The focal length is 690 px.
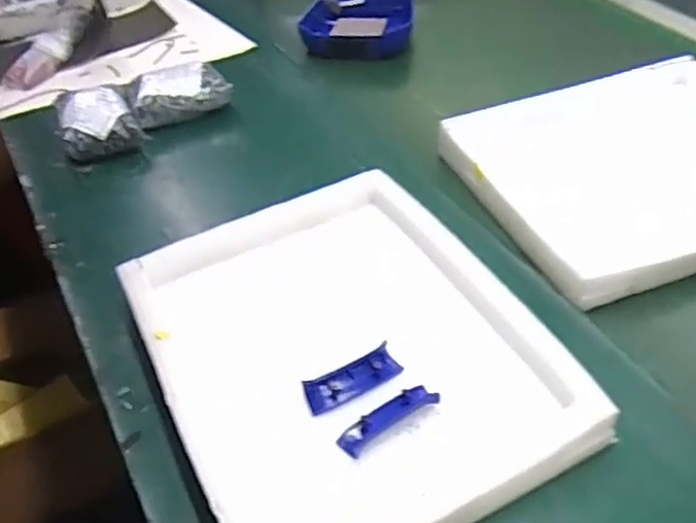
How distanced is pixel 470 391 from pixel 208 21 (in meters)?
0.81

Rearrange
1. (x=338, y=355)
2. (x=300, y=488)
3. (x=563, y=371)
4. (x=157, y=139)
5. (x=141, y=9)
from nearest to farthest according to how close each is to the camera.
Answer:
(x=300, y=488) → (x=563, y=371) → (x=338, y=355) → (x=157, y=139) → (x=141, y=9)

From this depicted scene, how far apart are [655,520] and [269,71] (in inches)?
29.79

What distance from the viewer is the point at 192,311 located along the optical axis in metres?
0.62

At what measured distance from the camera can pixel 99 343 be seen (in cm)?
63.0

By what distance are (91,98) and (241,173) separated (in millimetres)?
216

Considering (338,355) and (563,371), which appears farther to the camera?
(338,355)

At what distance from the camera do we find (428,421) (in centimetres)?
53.5

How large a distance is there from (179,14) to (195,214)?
19.65 inches

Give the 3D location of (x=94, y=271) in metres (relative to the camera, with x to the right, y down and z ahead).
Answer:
(-0.259, 0.010, 0.706)

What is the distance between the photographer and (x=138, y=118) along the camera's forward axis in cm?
86.7

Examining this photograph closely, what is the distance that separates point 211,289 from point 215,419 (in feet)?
0.51

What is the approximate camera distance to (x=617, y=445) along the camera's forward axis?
52.7cm

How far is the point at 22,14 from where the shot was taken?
3.694 ft

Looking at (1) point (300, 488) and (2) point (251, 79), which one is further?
(2) point (251, 79)

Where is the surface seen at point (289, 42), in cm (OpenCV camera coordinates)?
(-8.8, -32.9, 104.3)

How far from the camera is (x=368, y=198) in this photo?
2.412 feet

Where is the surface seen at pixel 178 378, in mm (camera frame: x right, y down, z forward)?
(-135, 93, 552)

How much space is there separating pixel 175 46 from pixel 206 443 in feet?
2.48

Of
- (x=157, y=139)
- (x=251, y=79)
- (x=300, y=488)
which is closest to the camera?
(x=300, y=488)

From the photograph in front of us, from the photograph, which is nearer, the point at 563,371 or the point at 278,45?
the point at 563,371

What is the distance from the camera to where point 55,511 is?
1196mm

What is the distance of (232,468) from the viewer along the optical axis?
1.613ft
